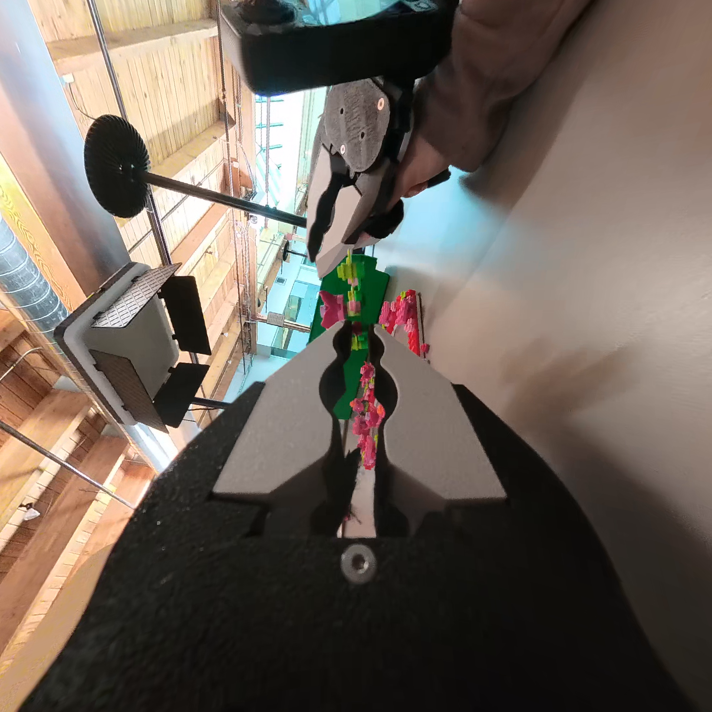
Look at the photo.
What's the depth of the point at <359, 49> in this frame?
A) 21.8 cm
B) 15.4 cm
B)

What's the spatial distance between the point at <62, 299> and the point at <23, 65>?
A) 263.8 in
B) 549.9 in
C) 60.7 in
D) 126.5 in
C)

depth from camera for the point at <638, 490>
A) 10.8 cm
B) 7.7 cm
B)

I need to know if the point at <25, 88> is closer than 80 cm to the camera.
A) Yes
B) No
B)

